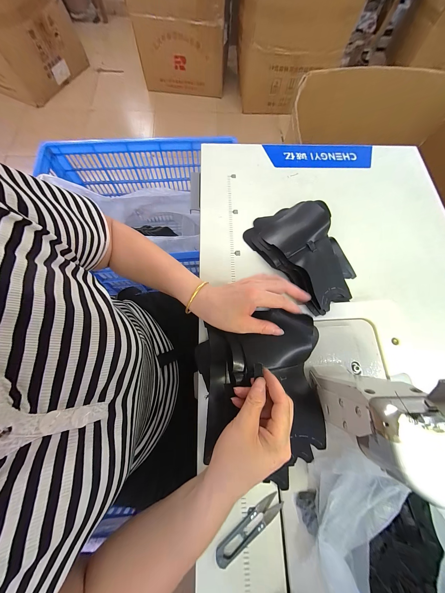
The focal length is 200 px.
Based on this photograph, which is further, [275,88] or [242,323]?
[275,88]

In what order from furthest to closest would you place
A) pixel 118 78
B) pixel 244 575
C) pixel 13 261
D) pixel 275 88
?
1. pixel 118 78
2. pixel 275 88
3. pixel 244 575
4. pixel 13 261

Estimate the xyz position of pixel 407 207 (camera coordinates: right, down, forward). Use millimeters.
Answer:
(399, -193, 440)

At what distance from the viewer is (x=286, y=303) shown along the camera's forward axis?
27.6cm

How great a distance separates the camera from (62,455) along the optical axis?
0.525 feet

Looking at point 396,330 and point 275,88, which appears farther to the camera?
point 275,88

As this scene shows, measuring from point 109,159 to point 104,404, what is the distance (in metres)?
0.873

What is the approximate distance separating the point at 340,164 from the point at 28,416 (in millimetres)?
686

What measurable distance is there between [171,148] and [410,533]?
3.348 feet

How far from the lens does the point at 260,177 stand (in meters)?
0.470

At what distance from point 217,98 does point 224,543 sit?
2457 millimetres

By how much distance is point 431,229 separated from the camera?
427mm

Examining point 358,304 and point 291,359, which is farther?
point 358,304

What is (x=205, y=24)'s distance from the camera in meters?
1.333

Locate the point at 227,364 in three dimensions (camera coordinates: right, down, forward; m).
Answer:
(0.007, 0.096, 0.290)

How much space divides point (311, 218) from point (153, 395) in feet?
1.364

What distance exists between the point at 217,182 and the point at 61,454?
19.95 inches

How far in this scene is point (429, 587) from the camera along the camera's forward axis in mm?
218

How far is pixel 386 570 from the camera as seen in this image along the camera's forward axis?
0.758 feet

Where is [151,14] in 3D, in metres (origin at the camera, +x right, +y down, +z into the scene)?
(-0.460, -1.839, 1.332)

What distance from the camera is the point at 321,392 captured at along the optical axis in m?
0.275

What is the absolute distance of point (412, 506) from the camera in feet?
0.781

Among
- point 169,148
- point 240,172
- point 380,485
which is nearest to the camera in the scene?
point 380,485
